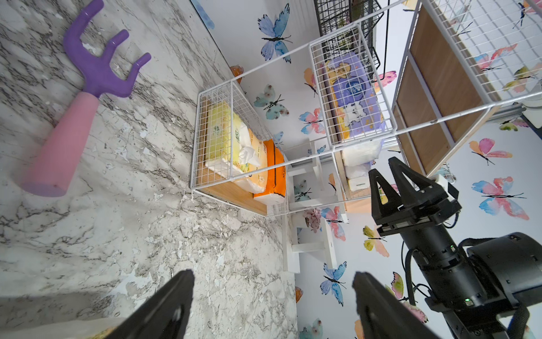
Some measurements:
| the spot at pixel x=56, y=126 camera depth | 17.3 cm. |
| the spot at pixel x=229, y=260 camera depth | 38.1 cm. |
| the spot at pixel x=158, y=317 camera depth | 6.8 cm. |
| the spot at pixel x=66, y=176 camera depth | 16.3 cm. |
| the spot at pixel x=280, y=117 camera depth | 76.4 cm. |
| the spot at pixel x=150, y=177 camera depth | 25.9 cm. |
